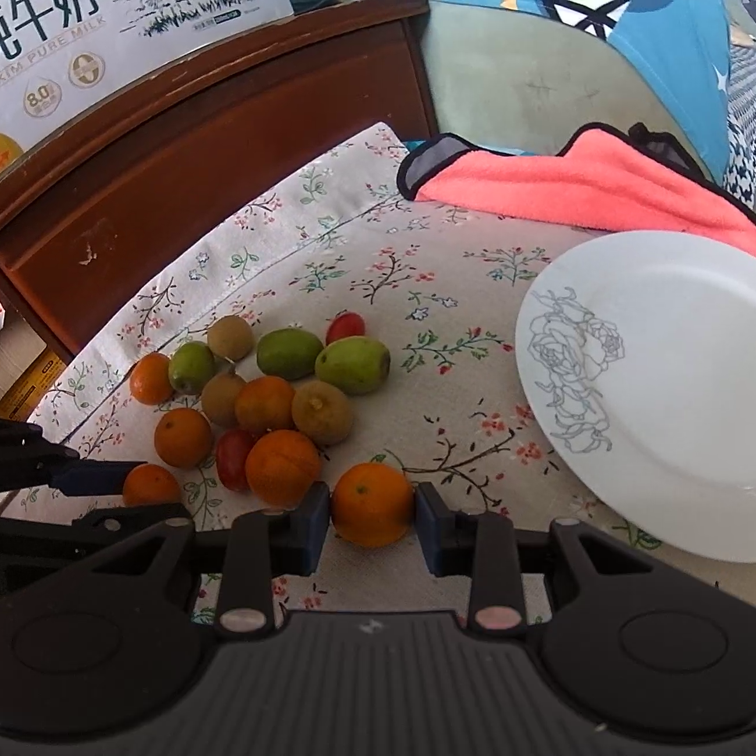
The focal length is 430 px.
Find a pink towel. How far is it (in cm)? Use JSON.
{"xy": [603, 185], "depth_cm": 24.4}
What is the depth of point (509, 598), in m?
0.062
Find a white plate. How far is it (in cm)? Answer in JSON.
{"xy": [674, 363], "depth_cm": 17.3}
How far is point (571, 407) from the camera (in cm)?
16.7
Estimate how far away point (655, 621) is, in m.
0.048
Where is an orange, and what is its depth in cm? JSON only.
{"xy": [374, 497], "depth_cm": 13.5}
